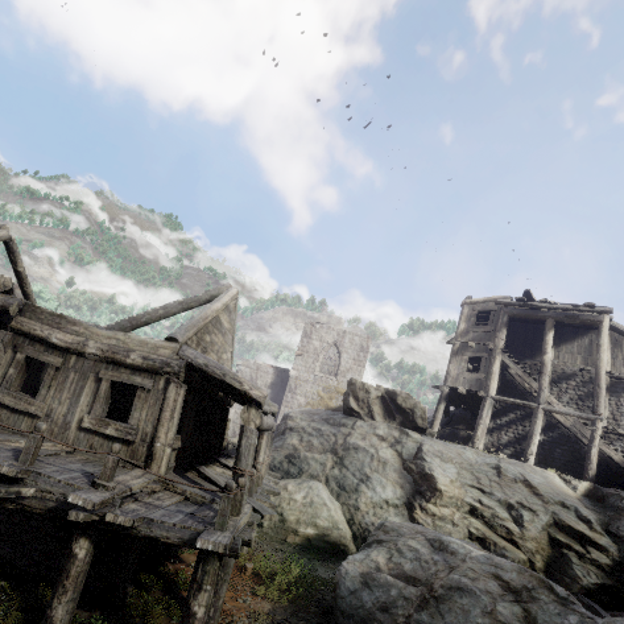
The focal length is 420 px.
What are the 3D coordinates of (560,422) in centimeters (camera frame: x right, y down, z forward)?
(1282, 589, 2306)

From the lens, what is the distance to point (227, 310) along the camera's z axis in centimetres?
1459

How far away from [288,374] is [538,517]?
23.9m

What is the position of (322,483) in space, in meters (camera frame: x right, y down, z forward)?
(0.39, 7.80, 18.90)

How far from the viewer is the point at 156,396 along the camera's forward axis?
9.76m

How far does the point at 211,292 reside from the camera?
14677mm

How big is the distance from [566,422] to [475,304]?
7.74m

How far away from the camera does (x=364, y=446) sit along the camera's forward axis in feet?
63.3

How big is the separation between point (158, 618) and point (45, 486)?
3.64 meters

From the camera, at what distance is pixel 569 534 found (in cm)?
1590

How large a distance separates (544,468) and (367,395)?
913 cm

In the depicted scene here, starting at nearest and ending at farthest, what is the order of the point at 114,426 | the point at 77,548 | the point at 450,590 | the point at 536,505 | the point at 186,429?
the point at 77,548, the point at 450,590, the point at 114,426, the point at 186,429, the point at 536,505

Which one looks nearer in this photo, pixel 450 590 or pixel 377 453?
pixel 450 590

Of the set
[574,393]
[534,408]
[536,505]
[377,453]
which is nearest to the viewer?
[536,505]

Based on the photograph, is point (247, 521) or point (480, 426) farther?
point (480, 426)

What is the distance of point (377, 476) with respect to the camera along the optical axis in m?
18.0

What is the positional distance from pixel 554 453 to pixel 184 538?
862 inches

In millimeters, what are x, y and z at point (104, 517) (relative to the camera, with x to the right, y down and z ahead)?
(-3427, 3407, 6574)

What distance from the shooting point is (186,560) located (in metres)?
11.6

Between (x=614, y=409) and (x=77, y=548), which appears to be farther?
(x=614, y=409)

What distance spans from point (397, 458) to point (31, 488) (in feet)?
48.7

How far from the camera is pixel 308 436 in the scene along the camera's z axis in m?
21.7

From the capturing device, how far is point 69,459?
845 cm
